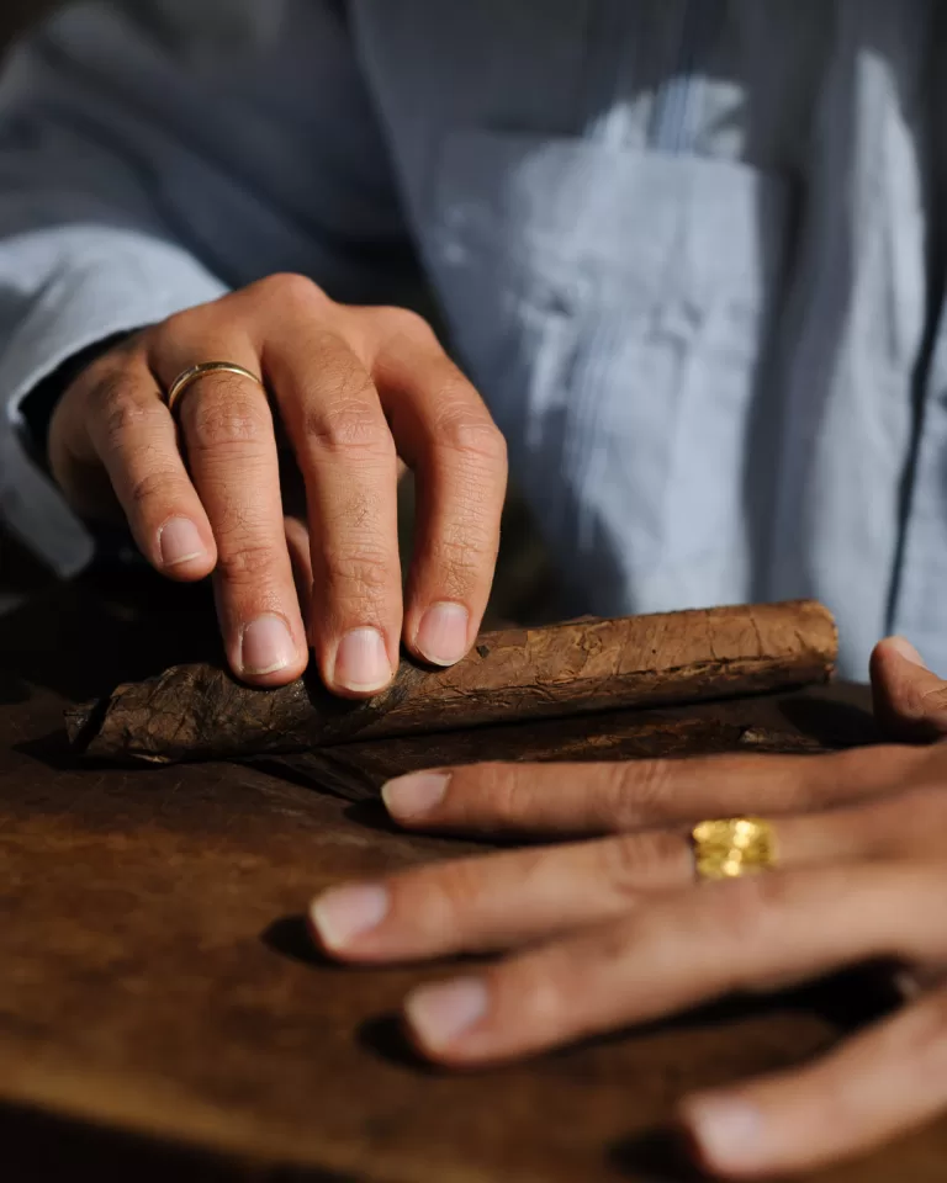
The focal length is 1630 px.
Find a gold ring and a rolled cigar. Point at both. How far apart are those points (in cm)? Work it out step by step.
Gold ring: at (200, 374), depth ~ 38.0 cm
Rolled cigar: at (474, 687), depth ~ 35.4 cm
Difference in the image plane ~ 9.5 cm
Depth difference = 38.0 - 35.4 = 2.6 cm
Total distance = sqrt(difference in the image plane**2 + depth difference**2) = sqrt(9.5**2 + 2.6**2) = 9.8 cm
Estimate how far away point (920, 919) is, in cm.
27.0
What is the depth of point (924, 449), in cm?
45.9
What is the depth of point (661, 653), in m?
0.366
